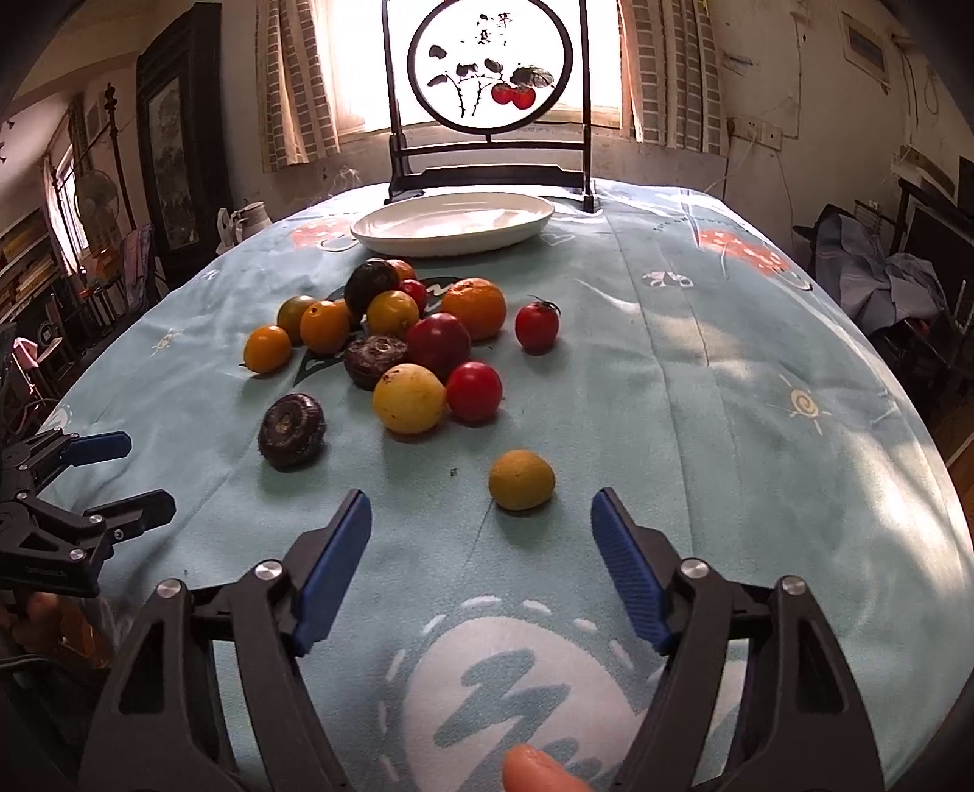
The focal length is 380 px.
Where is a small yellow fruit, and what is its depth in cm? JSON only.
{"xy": [522, 479], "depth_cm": 14.6}
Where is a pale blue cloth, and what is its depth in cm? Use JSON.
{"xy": [708, 386], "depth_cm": 19.4}
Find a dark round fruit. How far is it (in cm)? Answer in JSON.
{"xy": [292, 427], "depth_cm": 17.8}
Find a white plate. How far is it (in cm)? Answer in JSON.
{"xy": [448, 223], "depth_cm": 46.9}
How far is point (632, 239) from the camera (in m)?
0.39
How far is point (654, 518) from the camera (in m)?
0.14
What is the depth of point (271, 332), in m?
0.24
